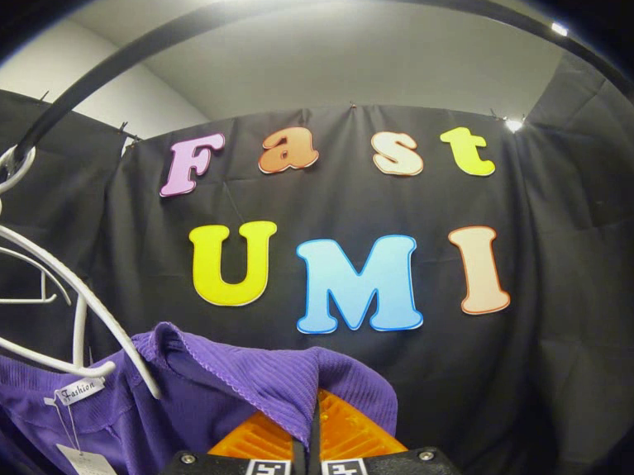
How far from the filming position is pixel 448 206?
79.6cm

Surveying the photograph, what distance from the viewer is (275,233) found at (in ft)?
2.82

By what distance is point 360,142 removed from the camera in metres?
0.94

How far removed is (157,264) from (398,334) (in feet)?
2.90

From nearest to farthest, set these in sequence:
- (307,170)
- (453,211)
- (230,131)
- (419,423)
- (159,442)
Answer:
(159,442) < (419,423) < (453,211) < (307,170) < (230,131)

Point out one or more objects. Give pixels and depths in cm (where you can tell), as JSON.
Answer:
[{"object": "purple garment", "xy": [238, 376], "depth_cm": 9.6}, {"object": "white hanger", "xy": [23, 292]}, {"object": "rail", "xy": [190, 24]}]

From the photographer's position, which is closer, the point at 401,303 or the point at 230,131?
the point at 401,303

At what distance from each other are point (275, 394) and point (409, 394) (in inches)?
27.66

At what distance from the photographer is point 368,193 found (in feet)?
2.81

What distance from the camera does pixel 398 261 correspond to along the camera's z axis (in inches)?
29.46

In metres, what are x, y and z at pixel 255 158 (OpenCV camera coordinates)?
(-0.238, -0.364, 0.994)

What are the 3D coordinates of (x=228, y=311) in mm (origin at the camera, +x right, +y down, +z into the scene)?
(-282, 261, 775)

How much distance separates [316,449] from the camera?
0.07 m

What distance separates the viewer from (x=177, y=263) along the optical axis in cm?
86.3

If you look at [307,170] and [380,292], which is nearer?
[380,292]

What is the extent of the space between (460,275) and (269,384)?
0.76m

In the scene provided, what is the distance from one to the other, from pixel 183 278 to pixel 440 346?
0.87 m

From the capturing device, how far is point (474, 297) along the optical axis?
2.196 feet
